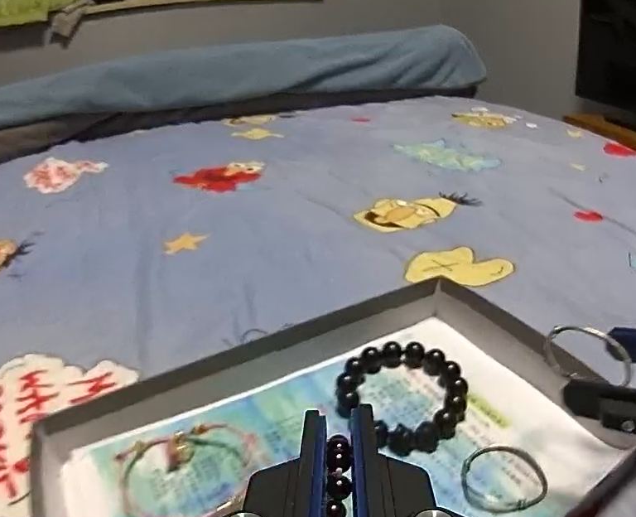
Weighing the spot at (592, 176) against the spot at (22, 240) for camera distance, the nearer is the spot at (22, 240).
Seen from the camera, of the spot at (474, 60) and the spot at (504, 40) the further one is the spot at (504, 40).
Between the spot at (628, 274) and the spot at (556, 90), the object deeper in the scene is the spot at (556, 90).
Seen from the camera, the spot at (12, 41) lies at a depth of 5.6ft.
